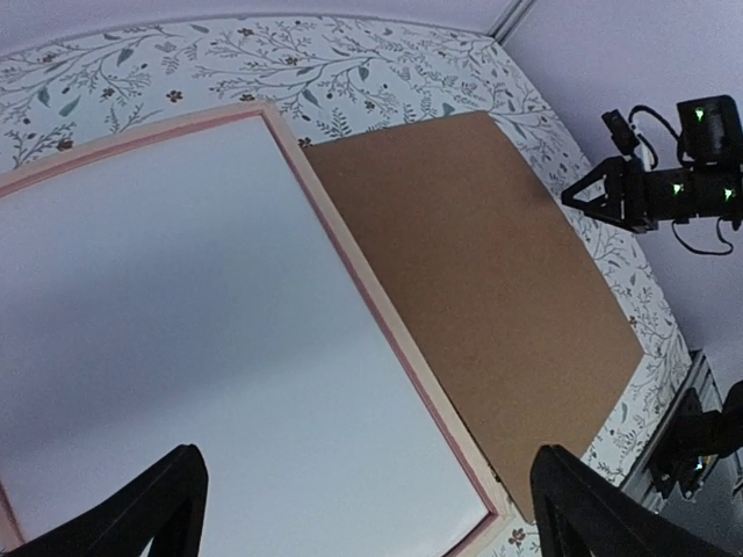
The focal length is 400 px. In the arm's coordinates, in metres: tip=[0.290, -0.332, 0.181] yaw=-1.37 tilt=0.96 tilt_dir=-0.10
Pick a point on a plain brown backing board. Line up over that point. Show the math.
Plain brown backing board: pixel (502, 296)
Spot straight below the gripper: (269, 456)
Gap right in the picture: about 0.213 m
Gap up in the picture: about 0.149 m
Picture right, in the arm's axes = (cos(yaw), sin(yaw)) = (cos(-1.37), sin(-1.37)) = (0.199, -0.980)
Picture up, in the arm's axes = (-sin(yaw), cos(yaw)) = (0.980, 0.199)
Move = gap right * picture right + gap up * picture up = 0.213 * (0.199, -0.980) + 0.149 * (0.980, 0.199) = (0.188, -0.179) m
Target = tip + move = (0.290, -0.332) + (0.188, -0.179) = (0.478, -0.511) m
Length of the move = sqrt(0.188^2 + (-0.179)^2) = 0.260 m
Lined up before the move (within 0.02 m)? 0.260 >= 0.02, so no
